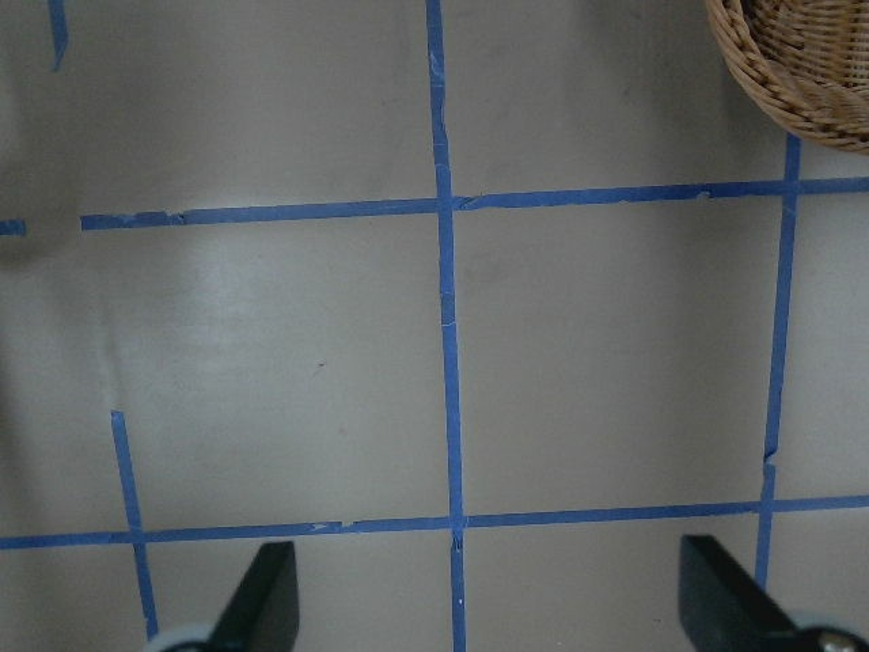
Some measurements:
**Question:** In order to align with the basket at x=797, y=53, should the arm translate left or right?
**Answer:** right

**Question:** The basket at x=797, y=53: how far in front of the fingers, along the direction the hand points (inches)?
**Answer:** 10.0in

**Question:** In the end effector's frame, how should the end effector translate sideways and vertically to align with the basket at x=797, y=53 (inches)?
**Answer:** right 8.5in and up 8.2in

